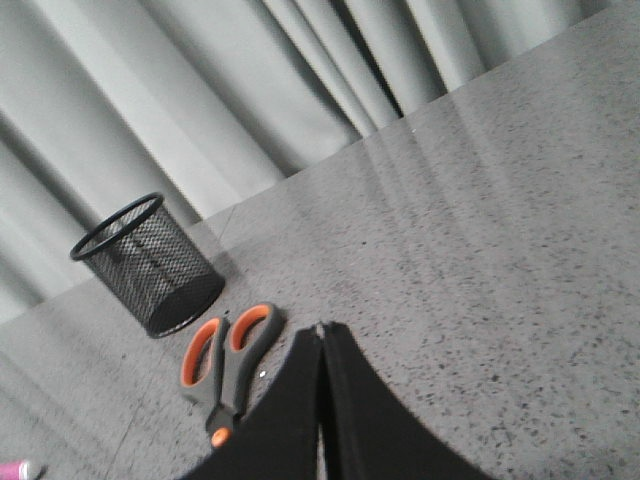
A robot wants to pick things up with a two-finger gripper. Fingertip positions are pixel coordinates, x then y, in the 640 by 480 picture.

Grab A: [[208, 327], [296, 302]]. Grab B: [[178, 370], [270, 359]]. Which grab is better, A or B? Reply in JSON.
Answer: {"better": "B", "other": "slips"}

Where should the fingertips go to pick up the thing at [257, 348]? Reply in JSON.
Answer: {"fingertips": [[173, 382], [269, 363]]}

